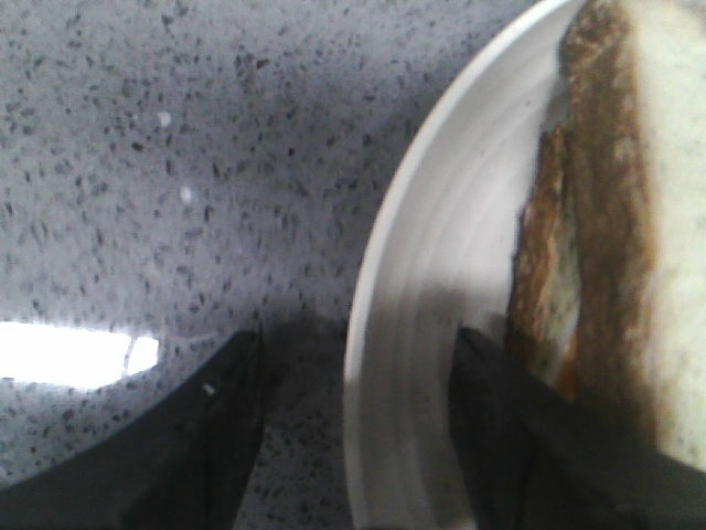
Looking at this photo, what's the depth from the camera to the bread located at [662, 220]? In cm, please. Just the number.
10
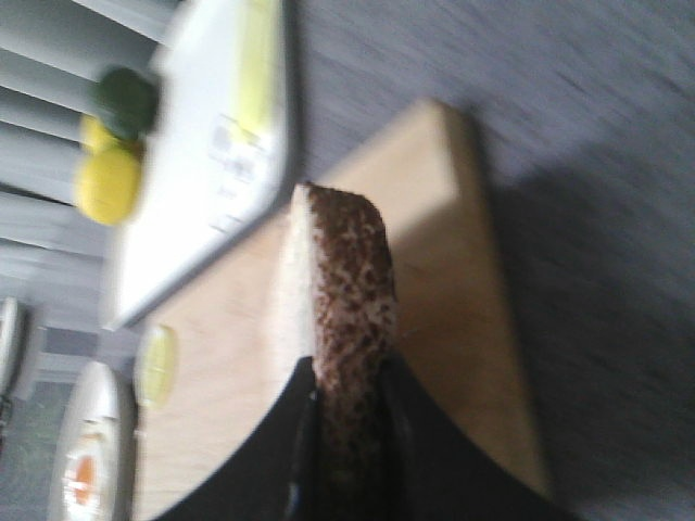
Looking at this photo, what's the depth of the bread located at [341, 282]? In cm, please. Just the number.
10
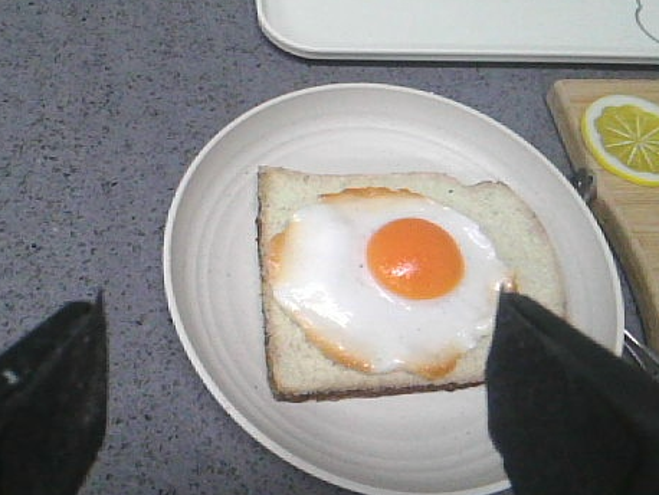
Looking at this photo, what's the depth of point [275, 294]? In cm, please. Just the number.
30
